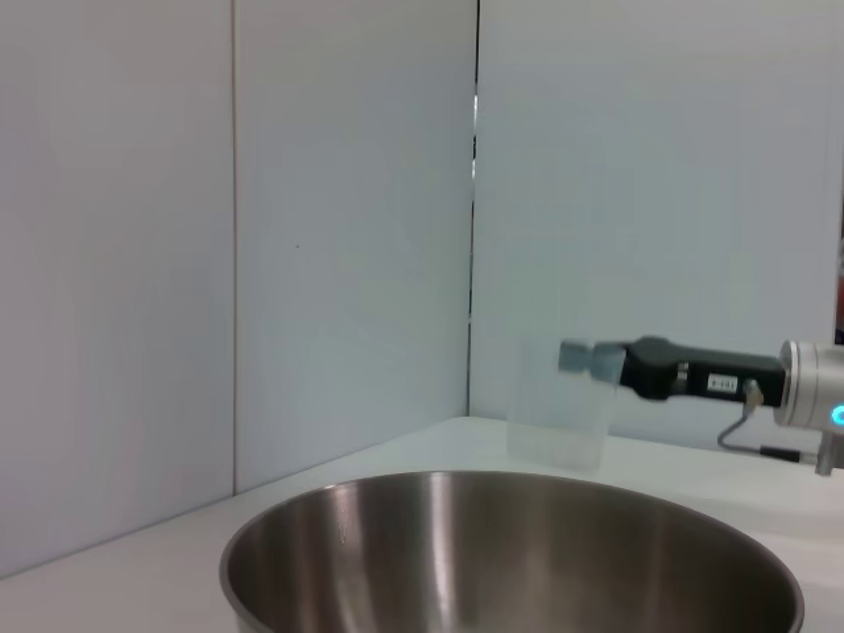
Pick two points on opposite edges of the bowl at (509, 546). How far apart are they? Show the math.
Physical span ≈ 22.2 cm
Edges: (224, 551), (770, 551)
Apparent span = 770 − 224 = 546 px
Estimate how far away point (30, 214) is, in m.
0.49
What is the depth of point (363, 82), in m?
0.77
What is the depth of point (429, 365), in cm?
91.2
